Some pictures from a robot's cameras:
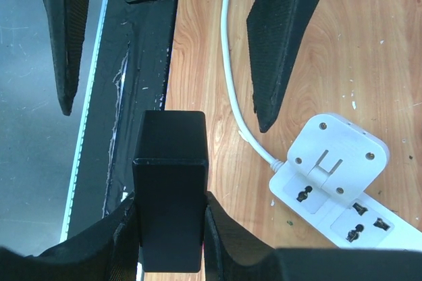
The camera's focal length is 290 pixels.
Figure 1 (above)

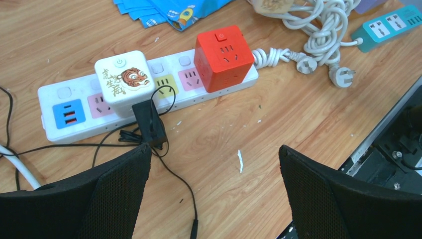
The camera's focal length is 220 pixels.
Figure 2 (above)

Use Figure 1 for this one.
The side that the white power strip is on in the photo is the right.
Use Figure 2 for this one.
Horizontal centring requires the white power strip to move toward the right.
